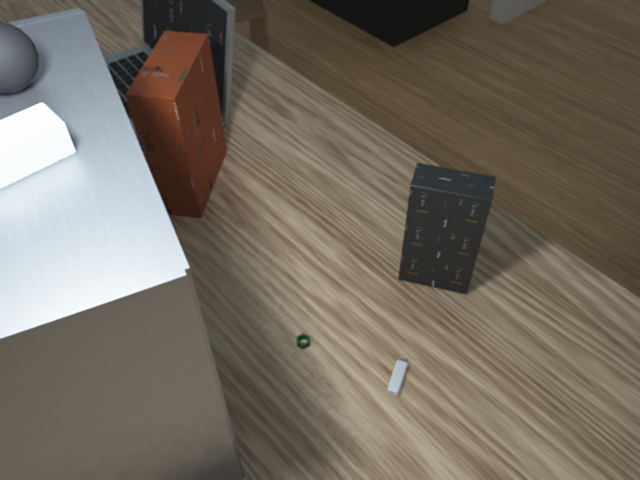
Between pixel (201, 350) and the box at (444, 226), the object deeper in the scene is the box at (444, 226).
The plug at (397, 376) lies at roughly 28.0 inches from the camera.
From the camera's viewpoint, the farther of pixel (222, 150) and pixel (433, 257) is pixel (222, 150).
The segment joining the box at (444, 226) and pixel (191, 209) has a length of 14.6 inches.
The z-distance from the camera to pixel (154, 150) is 32.0 inches.
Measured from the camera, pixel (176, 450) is 21.0 inches away.
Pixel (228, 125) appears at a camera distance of 41.3 inches.
